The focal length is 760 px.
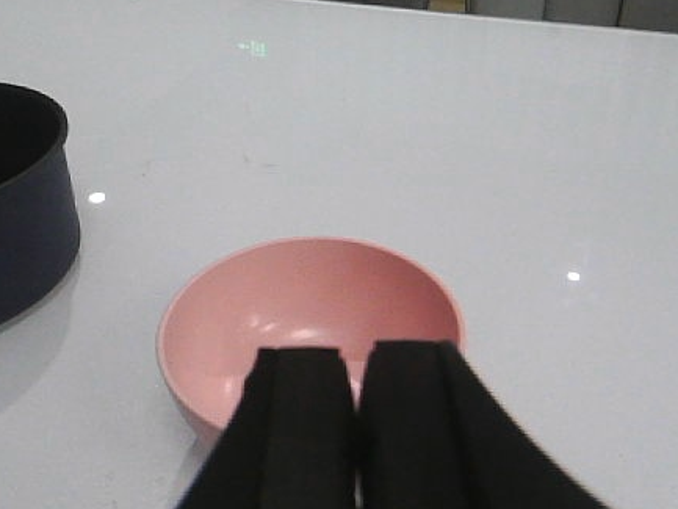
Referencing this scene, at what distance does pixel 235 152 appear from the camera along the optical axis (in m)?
0.600

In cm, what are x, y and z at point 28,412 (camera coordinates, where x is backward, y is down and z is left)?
(-38.8, 7.7, 15.2)

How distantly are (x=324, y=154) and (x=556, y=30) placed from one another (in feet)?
1.192

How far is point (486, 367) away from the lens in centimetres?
40.5

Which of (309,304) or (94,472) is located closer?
(94,472)

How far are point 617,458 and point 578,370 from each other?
0.055 meters

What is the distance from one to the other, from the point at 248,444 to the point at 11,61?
2.528ft

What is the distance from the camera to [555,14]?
3.758ft

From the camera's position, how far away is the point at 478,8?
1.108 metres

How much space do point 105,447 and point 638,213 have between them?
14.42 inches

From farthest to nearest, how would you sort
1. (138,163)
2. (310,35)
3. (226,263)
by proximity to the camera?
(310,35)
(138,163)
(226,263)

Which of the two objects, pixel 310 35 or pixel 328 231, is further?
pixel 310 35

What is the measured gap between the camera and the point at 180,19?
85.7 cm

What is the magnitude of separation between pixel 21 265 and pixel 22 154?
0.138 meters

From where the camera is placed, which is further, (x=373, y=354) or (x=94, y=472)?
(x=94, y=472)

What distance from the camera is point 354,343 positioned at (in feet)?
1.333

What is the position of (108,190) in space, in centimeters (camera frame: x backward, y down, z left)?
(-55.6, -4.7, 16.6)

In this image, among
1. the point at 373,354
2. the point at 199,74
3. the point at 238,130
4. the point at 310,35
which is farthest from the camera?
the point at 310,35

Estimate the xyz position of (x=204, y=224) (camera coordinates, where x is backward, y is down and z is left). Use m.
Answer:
(-0.519, -0.020, 0.091)

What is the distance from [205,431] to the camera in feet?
1.064

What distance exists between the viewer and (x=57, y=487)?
35.2 centimetres

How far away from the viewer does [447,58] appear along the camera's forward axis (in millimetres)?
749
